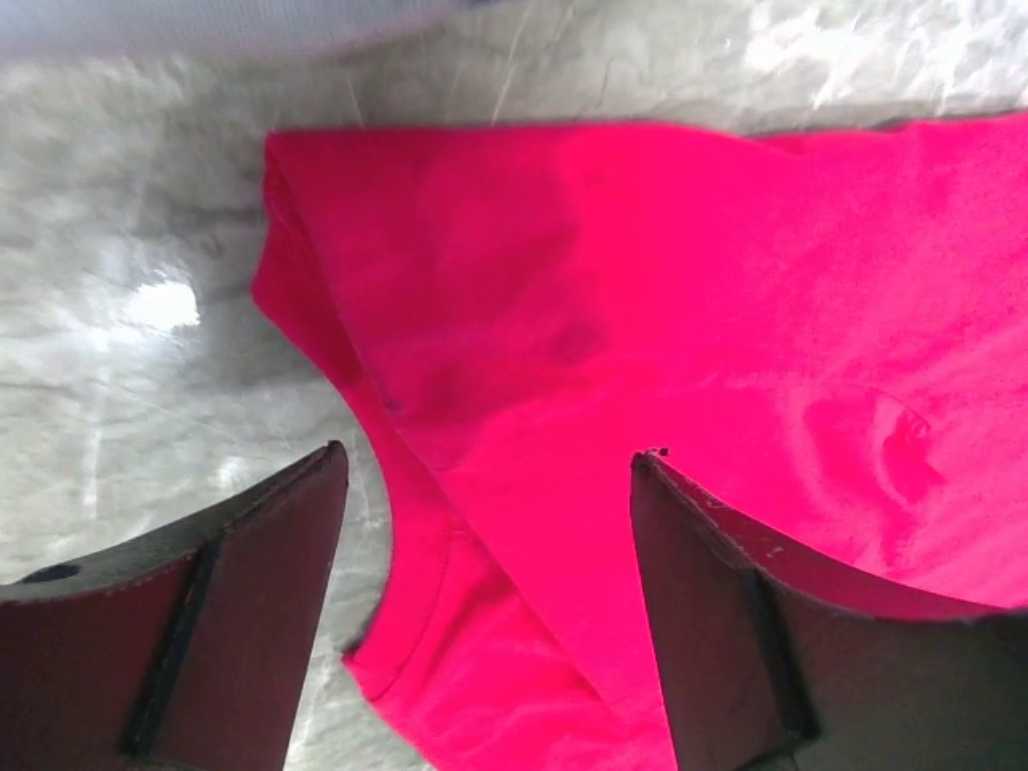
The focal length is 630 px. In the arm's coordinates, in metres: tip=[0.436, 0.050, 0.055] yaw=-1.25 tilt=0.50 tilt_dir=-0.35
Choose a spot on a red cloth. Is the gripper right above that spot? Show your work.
Red cloth: pixel (540, 304)
Spot straight below the gripper: (453, 398)
Error right in the picture ≈ 0.026 m
Error up in the picture ≈ 0.024 m
Picture right, in the arm's axes = (cos(yaw), sin(yaw)) = (cos(-1.25), sin(-1.25)) = (0.315, -0.949)
Picture up, in the arm's axes = (-sin(yaw), cos(yaw)) = (0.949, 0.315)
Move = error right × picture right + error up × picture up = 0.026 × (0.315, -0.949) + 0.024 × (0.949, 0.315) = (0.031, -0.017) m
Goal = tip + move = (0.436, 0.050) + (0.031, -0.017) = (0.467, 0.033) m
Length of the move = √(0.031² + (-0.017)²) = 0.035 m
Lined up (within 0.02 m)? 0.035 ≥ 0.02, so no
